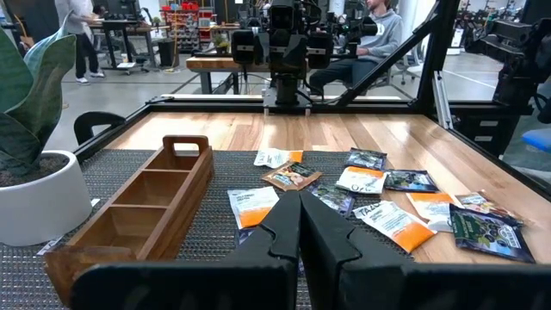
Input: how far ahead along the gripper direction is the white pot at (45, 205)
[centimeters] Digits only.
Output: 16.7
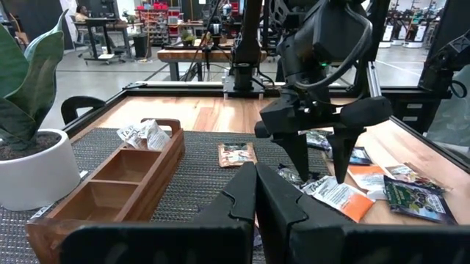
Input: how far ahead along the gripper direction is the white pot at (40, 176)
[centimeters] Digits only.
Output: 16.8
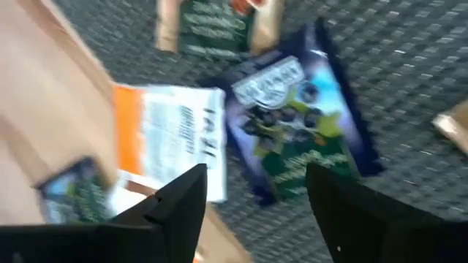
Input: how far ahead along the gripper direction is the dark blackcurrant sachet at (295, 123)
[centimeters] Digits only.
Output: 1.8
